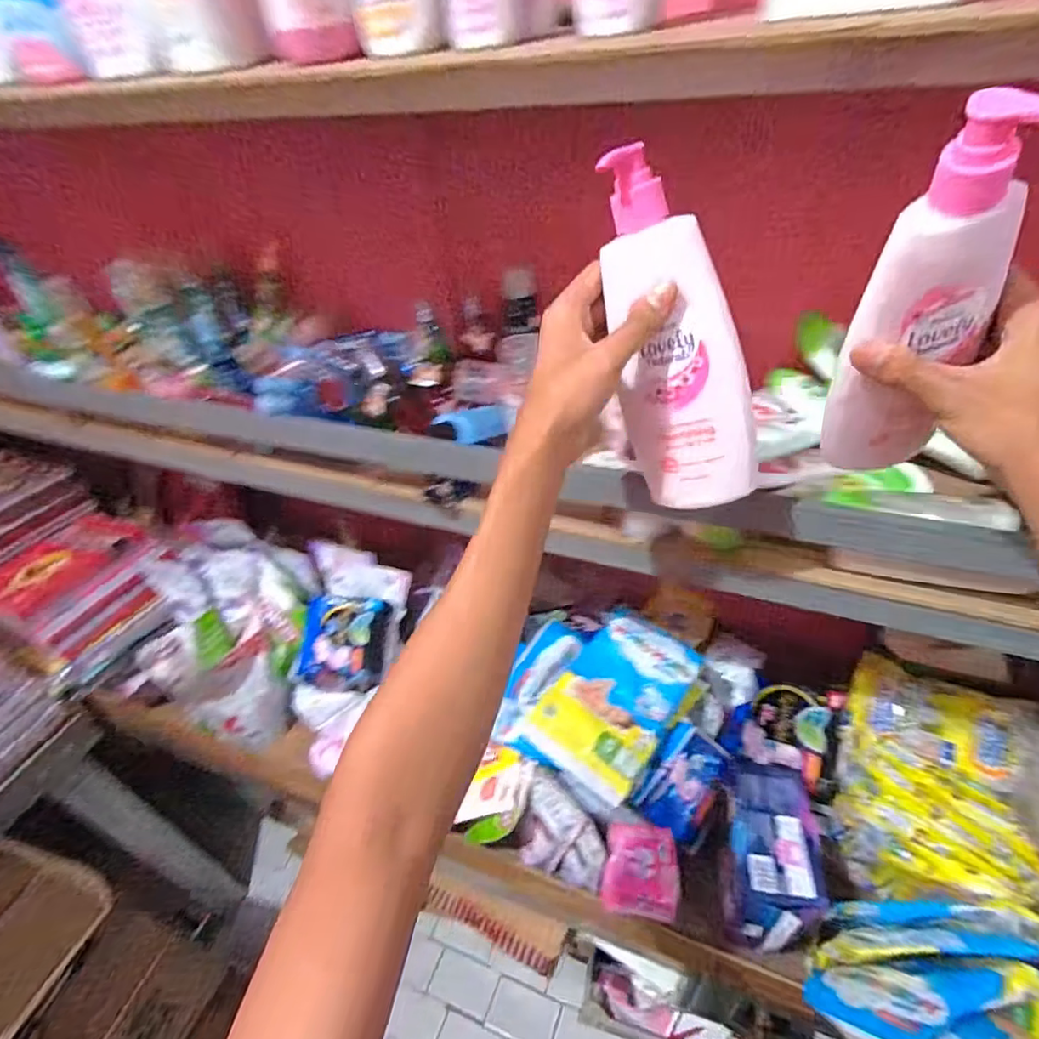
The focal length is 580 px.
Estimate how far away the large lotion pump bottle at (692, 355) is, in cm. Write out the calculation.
Edges: (635, 141), (709, 507)
True size ≈ 24.8 cm
Size in the image = √((709 - 635)² + (507 - 141)²) = 373 px
Distance from the camera = focal length × true size / size in the image = 580 × 24.8 / 373 = 38.6 cm
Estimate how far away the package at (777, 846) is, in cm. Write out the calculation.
Edges: (779, 765), (777, 952)
True size ≈ 21.3 cm
Size in the image = √((779 - 777)² + (952 - 765)²) = 187 px
Distance from the camera = focal length × true size / size in the image = 580 × 21.3 / 187 = 66.1 cm
